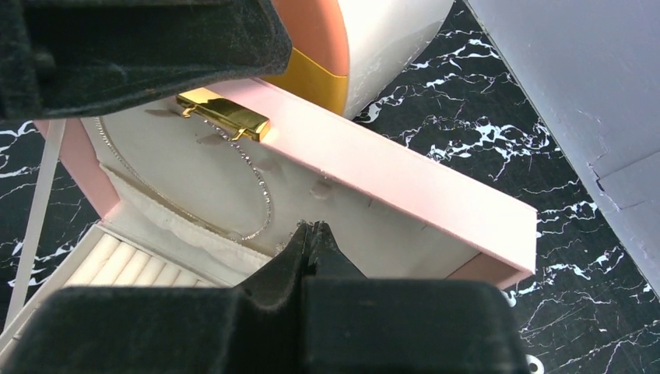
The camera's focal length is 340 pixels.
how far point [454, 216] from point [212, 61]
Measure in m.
About 0.088 m apart.
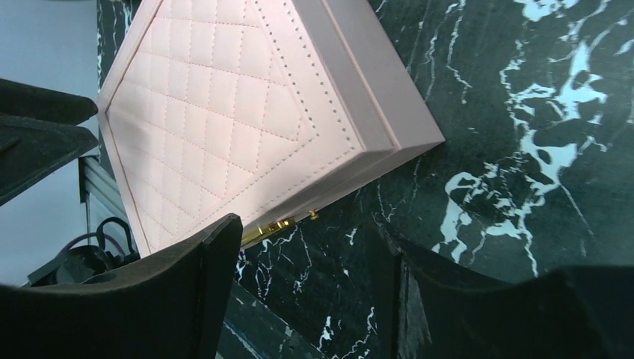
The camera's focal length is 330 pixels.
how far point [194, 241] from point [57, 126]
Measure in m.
About 0.147 m apart.
